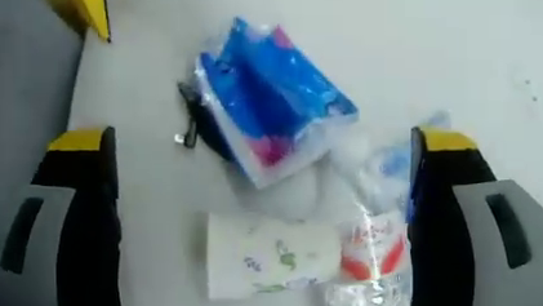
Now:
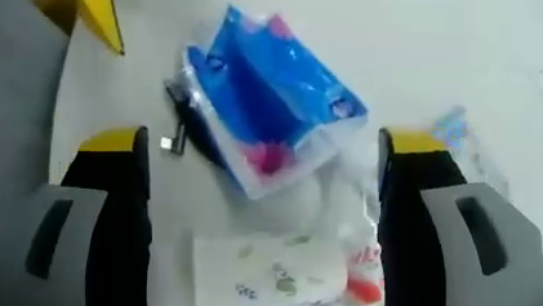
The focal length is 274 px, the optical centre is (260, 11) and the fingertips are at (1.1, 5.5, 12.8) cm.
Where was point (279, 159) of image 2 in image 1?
[281, 151]
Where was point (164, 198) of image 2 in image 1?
[176, 187]
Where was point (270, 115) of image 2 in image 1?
[273, 112]
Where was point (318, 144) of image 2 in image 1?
[315, 139]
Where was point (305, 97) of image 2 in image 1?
[304, 98]
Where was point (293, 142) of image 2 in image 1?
[294, 136]
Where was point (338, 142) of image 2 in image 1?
[332, 138]
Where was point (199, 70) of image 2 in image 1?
[209, 73]
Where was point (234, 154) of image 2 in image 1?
[241, 147]
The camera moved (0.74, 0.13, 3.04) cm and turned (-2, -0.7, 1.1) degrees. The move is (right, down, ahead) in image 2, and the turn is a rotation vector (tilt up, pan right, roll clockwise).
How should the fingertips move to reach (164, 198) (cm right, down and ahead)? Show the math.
In image 1: (176, 187)
Lens distortion: too large to triangulate
Estimated depth ≈ 15.9 cm
Right of the camera ≈ -7.1 cm
Down from the camera ≈ 13.8 cm
Offset = (right, down, depth) − fingertips = (-7.1, 13.8, 15.9) − (1.1, 5.5, 12.8) = (-8.2, 8.3, 3.1) cm
Between the fingers? no
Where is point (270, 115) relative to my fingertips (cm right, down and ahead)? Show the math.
In image 1: (273, 112)
Lens distortion: small
Corrected for the turn = (273, 112) rotated by (2, 0.7, -1.1) degrees = (278, 101)
Parallax in y = 101 − 115 = -14 px
Pixels from centre = 101 − 11 = 90 px
Depth = (focal length × move down − pixels from centre × move ahead) / parallax = (274 × 0.13 − 90 × 3.04) / (-14) = (35.62 − 273.6) / (-14) = -237.98 / (-14) = 17.0 cm
Right of the camera ≈ 0.6 cm
Down from the camera ≈ 6.8 cm
Offset = (right, down, depth) − fingertips = (0.6, 6.8, 17.0) − (1.1, 5.5, 12.8) = (-0.5, 1.3, 4.2) cm
Between the fingers? no
